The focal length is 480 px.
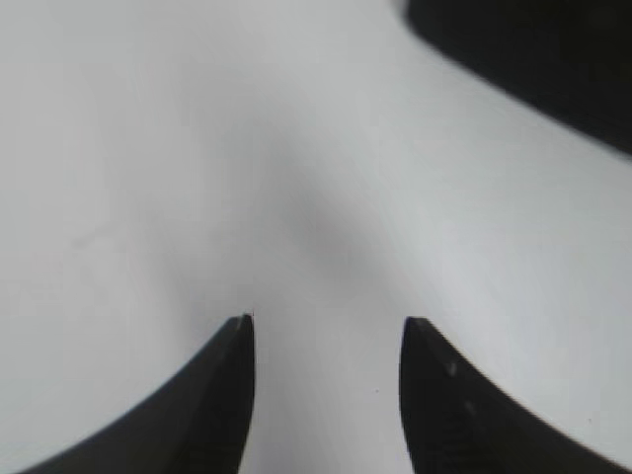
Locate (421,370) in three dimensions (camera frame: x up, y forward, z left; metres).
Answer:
(-0.029, 0.097, -0.020)

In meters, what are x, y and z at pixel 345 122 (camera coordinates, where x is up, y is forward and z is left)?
(0.056, 0.269, -0.015)

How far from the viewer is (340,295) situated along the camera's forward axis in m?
0.267

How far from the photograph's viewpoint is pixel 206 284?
283 mm

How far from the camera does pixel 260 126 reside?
11.01 inches

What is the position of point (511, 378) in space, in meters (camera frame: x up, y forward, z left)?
(-0.079, 0.247, -0.097)

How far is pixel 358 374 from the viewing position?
263 mm

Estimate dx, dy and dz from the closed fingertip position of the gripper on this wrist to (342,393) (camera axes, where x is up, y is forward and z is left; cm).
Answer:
(-6.0, 14.5, -1.0)

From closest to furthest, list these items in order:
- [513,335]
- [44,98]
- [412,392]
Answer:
[412,392], [513,335], [44,98]

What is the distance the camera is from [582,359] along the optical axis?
24.1 centimetres

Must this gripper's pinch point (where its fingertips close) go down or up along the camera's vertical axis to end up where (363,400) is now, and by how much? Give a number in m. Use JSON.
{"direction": "down", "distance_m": 0.063}

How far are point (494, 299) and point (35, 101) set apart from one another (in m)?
0.299

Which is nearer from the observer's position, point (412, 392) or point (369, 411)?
point (412, 392)

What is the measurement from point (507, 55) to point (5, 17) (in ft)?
1.019

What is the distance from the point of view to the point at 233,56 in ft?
0.934

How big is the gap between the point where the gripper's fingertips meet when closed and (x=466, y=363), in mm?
37

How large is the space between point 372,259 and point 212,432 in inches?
7.36

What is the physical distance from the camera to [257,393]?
0.902ft

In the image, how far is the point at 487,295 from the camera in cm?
25.1

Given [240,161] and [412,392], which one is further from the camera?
[240,161]

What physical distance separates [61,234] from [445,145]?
236 mm

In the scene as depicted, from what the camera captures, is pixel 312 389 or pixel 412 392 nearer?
pixel 412 392

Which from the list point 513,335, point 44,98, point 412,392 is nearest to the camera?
point 412,392

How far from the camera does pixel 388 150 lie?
0.866 feet

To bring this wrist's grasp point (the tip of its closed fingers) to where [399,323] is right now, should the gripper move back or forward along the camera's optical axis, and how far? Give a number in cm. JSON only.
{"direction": "forward", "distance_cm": 14.0}

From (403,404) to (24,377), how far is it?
28.4cm

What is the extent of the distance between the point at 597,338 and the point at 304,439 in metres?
0.161
